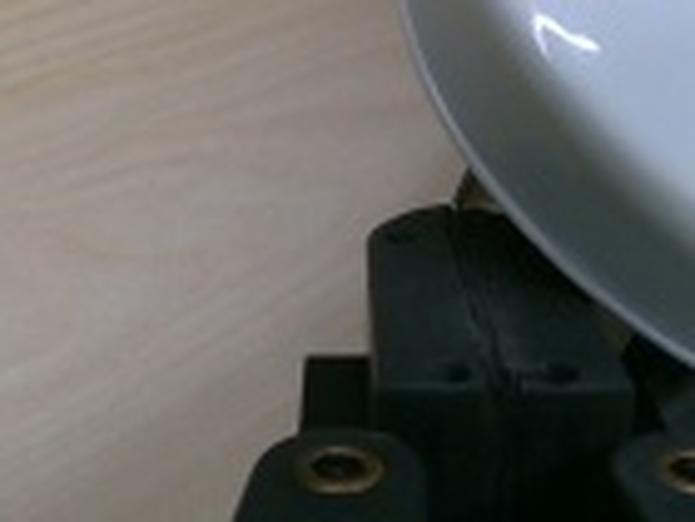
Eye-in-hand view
Query: Between the point at <7, 519> and the point at <345, 226>, which is at greater depth?
a. the point at <345, 226>
b. the point at <7, 519>
Result: a
Query: Next, the distance between the point at <255, 265> and the point at <67, 420>.
a. 0.5 inches
b. 1.9 inches
c. 1.0 inches
Result: b
Query: Tell me how far into the scene the point at <81, 315> sits, measured from the camera.
a. 8.2 inches
b. 16.8 inches
c. 34.4 inches
Result: a
Query: Between the point at <300, 151> and the point at <67, 420>, what's closest to the camera?
a. the point at <300, 151>
b. the point at <67, 420>
Result: b
